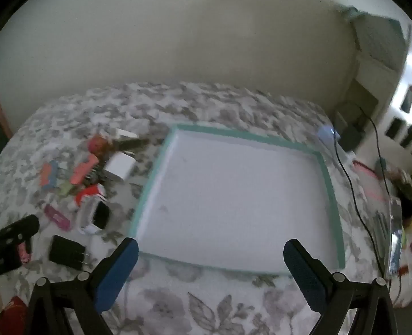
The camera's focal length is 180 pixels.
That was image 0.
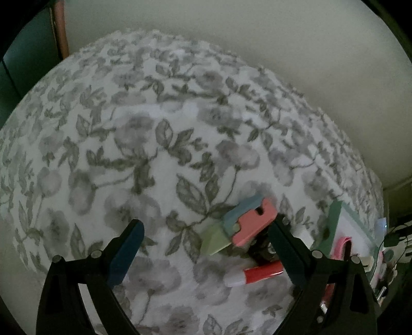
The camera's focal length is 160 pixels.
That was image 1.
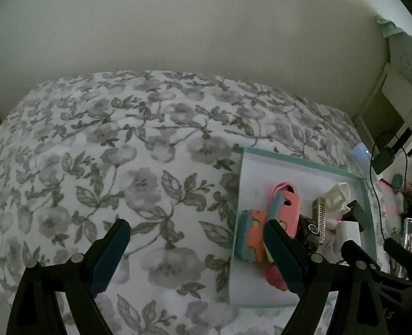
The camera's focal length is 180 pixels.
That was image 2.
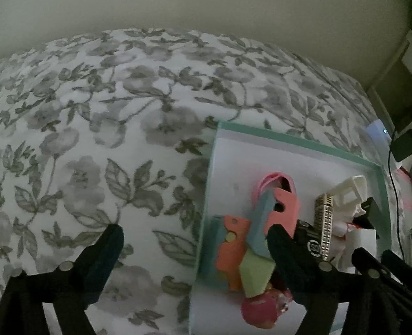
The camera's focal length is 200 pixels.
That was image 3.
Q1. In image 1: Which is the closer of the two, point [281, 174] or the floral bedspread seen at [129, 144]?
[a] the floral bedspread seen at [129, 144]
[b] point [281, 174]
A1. [a] the floral bedspread seen at [129, 144]

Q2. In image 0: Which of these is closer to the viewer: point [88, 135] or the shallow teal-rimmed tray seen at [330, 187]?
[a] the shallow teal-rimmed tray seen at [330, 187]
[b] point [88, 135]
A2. [a] the shallow teal-rimmed tray seen at [330, 187]

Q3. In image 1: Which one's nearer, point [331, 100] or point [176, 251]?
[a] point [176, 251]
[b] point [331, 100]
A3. [a] point [176, 251]

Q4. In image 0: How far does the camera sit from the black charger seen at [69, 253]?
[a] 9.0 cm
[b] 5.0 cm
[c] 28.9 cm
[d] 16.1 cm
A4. [d] 16.1 cm

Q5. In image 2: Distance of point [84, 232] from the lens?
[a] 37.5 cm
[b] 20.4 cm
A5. [b] 20.4 cm

